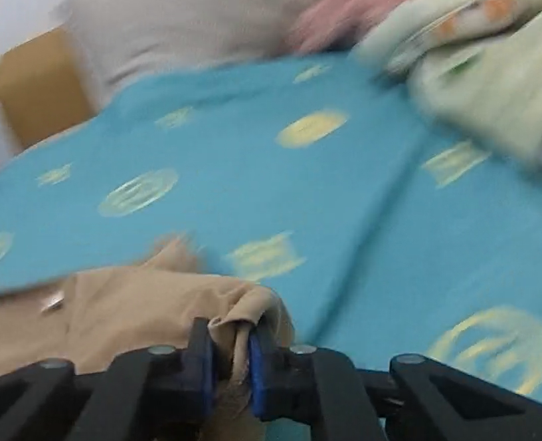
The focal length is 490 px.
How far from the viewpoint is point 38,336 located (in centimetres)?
33.3

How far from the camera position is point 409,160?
1.388ft

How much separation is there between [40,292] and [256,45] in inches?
21.88

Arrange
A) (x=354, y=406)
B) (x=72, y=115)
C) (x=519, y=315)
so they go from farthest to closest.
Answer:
1. (x=72, y=115)
2. (x=519, y=315)
3. (x=354, y=406)

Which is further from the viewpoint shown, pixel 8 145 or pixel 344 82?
pixel 8 145

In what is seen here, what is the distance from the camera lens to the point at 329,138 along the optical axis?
50.6 centimetres

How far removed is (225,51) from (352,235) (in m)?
0.514

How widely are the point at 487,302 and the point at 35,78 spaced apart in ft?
2.933

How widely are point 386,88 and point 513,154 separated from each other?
244 mm

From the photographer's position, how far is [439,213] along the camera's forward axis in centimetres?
36.2

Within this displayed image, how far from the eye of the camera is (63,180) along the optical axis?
61.7 cm

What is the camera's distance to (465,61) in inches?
16.30

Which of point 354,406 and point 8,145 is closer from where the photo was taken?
point 354,406

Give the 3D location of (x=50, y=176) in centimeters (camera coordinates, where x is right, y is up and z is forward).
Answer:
(-30.9, 6.1, 64.4)

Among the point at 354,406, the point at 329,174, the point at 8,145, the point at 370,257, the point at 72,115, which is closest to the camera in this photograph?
the point at 354,406

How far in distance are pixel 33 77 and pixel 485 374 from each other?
3.038ft

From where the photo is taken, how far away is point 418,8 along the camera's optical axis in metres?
0.461

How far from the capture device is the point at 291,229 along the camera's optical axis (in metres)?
0.389

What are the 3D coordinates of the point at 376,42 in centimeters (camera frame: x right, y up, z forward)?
(12.1, 19.7, 51.8)

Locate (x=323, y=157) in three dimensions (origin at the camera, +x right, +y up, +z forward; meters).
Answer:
(0.052, 0.061, 0.476)

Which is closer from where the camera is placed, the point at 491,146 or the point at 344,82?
the point at 491,146

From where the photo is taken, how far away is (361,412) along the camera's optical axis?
7.5 centimetres

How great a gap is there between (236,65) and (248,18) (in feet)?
0.339
